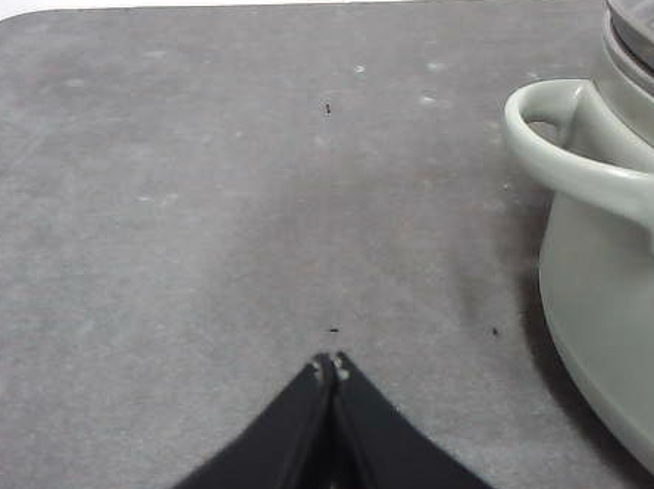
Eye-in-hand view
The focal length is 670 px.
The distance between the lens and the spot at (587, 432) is 25.6 centimetres.
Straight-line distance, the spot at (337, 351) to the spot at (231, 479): 21.2 centimetres.
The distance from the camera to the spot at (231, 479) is 8.4 centimetres.
